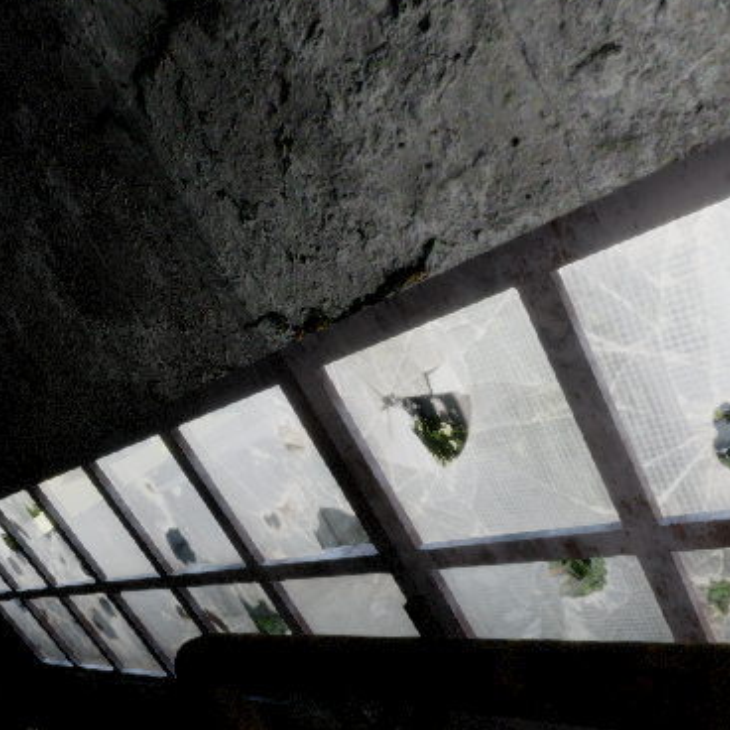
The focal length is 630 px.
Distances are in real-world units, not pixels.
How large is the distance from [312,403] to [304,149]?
118cm

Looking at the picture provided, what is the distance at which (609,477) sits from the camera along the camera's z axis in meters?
2.29

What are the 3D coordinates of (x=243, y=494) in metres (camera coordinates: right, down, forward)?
(-2.36, 2.65, 12.93)

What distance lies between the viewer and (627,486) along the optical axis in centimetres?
226

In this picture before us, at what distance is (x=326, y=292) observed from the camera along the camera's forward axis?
2.75m

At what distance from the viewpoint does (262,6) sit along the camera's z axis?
2380mm

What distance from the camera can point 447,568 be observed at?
3089 millimetres

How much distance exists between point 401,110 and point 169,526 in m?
15.0

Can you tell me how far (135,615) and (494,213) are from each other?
5.62 metres

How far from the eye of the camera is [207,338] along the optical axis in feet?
11.1

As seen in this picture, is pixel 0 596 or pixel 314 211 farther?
pixel 0 596

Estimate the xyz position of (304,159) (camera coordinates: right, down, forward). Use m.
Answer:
(-0.20, -0.74, 2.54)

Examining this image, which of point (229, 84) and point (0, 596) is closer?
point (229, 84)

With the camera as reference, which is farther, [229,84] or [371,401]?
[371,401]

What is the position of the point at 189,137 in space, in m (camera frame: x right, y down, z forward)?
(-0.68, -0.90, 2.86)

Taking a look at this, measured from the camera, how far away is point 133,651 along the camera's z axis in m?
14.4

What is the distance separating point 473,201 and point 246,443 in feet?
39.9

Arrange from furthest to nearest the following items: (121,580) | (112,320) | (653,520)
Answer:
(121,580) → (112,320) → (653,520)

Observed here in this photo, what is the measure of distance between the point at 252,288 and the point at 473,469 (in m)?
12.9

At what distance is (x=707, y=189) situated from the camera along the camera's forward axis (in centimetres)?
173

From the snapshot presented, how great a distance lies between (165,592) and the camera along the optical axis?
49.7 ft

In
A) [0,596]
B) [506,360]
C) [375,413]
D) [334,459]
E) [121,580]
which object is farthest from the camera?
[506,360]

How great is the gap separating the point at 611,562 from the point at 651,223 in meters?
7.71
